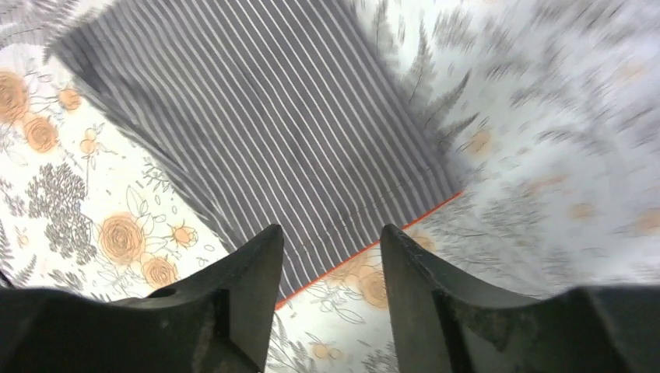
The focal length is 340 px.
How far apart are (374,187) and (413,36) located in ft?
0.337

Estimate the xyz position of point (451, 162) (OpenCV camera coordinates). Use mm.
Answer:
(79, -18, 224)

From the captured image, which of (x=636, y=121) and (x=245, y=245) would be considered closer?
(x=245, y=245)

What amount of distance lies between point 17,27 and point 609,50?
420 millimetres

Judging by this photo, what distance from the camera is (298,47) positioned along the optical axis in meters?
0.230

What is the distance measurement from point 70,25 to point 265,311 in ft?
0.921

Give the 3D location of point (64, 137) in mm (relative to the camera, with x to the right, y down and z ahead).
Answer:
(-213, -42, 263)

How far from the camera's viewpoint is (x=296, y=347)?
0.253m

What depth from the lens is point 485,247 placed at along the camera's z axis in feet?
0.741

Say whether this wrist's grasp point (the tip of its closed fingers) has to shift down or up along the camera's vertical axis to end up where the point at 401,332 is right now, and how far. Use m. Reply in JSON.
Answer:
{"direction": "down", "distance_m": 0.027}

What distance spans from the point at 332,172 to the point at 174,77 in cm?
13.6

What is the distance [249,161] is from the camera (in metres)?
0.243

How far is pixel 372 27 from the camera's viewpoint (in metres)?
0.222

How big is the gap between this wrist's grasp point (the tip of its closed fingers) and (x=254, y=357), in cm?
6.4

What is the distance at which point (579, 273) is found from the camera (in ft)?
0.718

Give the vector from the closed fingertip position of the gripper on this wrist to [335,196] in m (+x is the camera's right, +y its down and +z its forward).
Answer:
(0.002, -0.014, 0.088)

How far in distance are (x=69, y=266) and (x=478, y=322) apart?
332mm

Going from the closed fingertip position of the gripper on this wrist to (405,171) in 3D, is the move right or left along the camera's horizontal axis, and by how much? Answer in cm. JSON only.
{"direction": "right", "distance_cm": 5.0}

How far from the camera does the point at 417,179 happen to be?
8.97 inches

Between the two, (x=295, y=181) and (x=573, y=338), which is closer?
(x=573, y=338)

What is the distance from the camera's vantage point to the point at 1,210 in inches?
10.97

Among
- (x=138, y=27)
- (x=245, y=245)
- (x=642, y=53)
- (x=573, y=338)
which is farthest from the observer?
(x=138, y=27)

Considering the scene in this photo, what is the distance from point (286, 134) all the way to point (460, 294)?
18.6 centimetres

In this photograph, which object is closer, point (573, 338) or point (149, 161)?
point (573, 338)

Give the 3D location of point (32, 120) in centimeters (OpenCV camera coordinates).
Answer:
(-24.0, -5.6, 26.6)

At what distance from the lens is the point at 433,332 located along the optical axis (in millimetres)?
71

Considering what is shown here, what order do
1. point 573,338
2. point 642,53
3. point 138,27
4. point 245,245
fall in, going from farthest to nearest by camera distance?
point 138,27 → point 642,53 → point 245,245 → point 573,338
